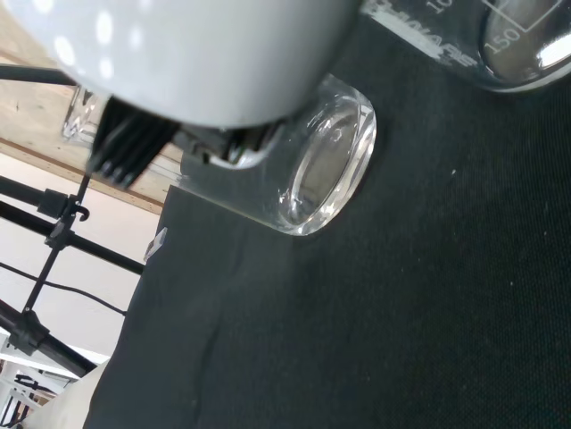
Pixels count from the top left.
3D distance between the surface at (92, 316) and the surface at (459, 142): 187.9 cm.
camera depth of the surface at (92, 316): 185.3 cm.
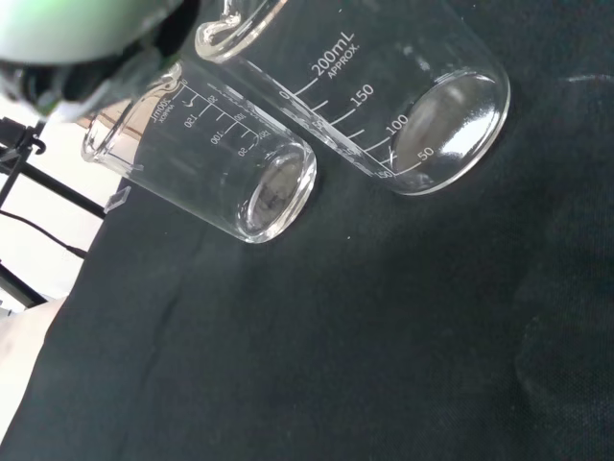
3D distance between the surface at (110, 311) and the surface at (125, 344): 5.8 cm.
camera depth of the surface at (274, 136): 31.4 cm.
